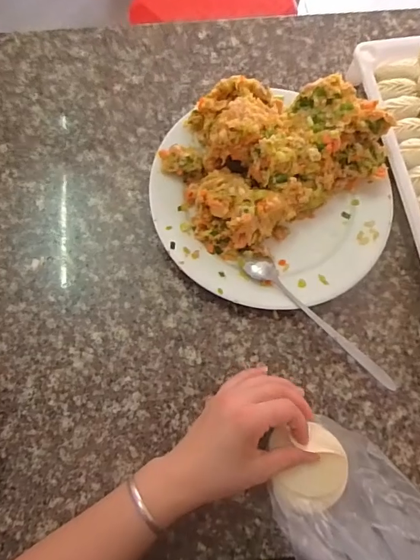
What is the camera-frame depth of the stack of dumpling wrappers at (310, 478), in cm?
35.5
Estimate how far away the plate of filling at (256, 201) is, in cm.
41.9
